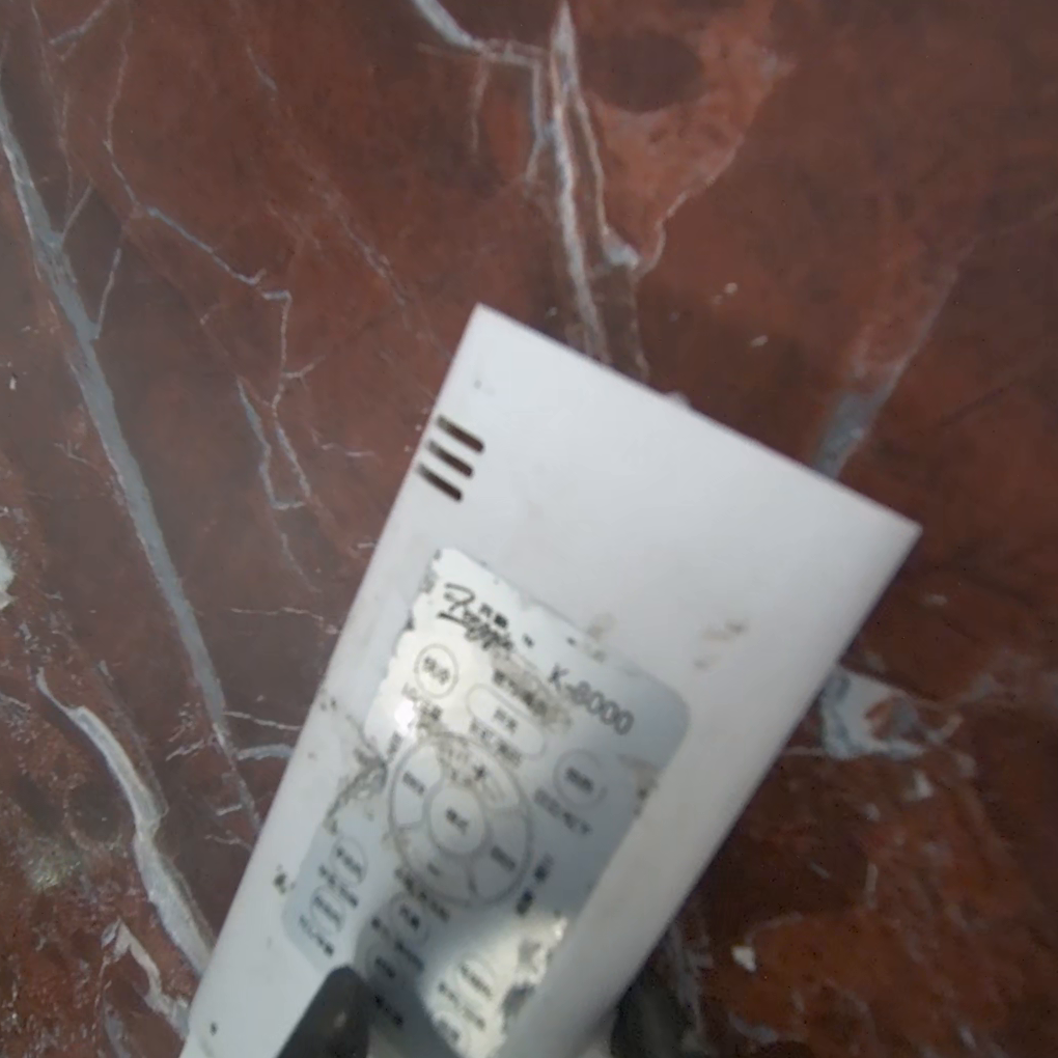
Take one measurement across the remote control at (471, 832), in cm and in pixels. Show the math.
Real size ≈ 5.3 cm
Opposite edges: (296, 745), (666, 929)
Apparent size = √((666 - 296)² + (929 - 745)²) = 413 px
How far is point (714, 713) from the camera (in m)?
0.073
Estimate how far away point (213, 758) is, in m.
0.133
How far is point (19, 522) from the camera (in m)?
0.158
